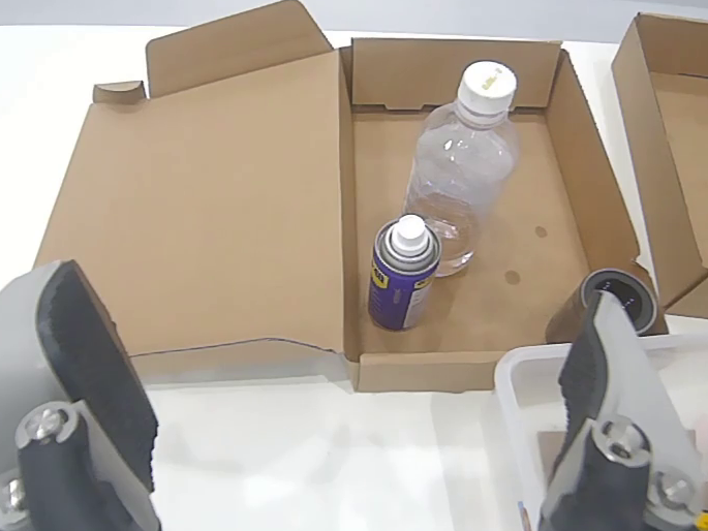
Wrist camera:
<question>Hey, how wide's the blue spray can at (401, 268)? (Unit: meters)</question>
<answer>0.041</answer>
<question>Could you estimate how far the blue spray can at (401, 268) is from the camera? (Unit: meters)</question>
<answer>0.316</answer>
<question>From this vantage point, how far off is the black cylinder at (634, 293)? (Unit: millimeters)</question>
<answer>336</answer>
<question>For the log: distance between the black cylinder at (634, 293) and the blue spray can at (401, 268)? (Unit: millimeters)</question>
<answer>165</answer>
